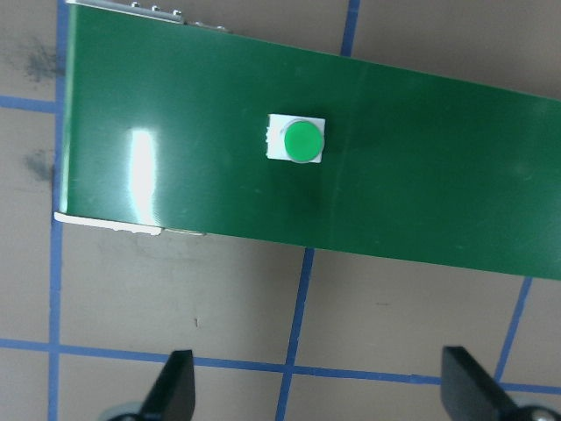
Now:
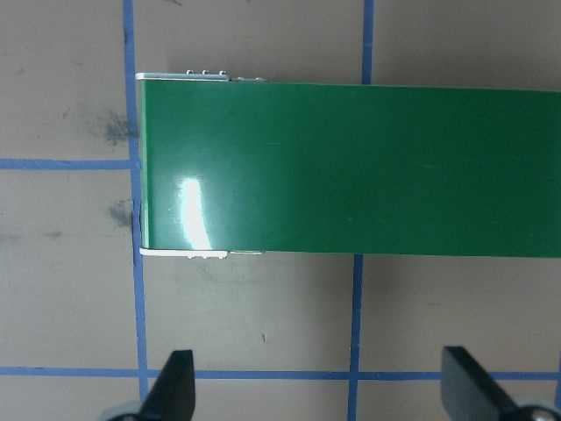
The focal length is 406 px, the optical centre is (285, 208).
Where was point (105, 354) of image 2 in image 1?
[10, 324]
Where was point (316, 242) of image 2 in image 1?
[265, 228]
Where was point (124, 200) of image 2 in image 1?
[45, 150]
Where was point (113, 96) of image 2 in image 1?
[41, 21]
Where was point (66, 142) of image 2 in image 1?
out of view
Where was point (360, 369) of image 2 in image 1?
[296, 363]
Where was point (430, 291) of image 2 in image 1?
[381, 290]
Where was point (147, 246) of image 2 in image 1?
[64, 211]
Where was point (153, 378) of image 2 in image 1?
[67, 355]
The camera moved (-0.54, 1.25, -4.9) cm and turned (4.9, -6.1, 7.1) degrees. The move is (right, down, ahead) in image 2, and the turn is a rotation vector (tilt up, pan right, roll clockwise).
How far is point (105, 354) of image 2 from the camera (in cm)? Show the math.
Match in image 1: (10, 324)
Lens distortion: small
With the camera's turn undone = (10, 324) rotated by (-4.9, 6.1, -7.1) degrees = (79, 384)
Parallax in y = 384 - 354 = 30 px
Pixels from centre = 384 - 208 = 176 px
Depth = (focal length × move down - pixels from centre × move ahead) / parallax = (406 × 1.25 - 176 × (-4.9)) / 30 = (507.5 - (-862.4)) / 30 = 1369.9 / 30 = 45.7 cm
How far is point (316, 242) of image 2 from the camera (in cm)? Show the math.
Match in image 1: (265, 228)
Lens distortion: small
With the camera's turn undone = (265, 228) rotated by (-4.9, 6.1, -7.1) degrees = (313, 263)
Parallax in y = 263 - 242 = 21 px
Pixels from centre = 263 - 208 = 55 px
Depth = (focal length × move down - pixels from centre × move ahead) / parallax = (406 × 1.25 - 55 × (-4.9)) / 21 = (507.5 - (-269.5)) / 21 = 777 / 21 = 37.0 cm
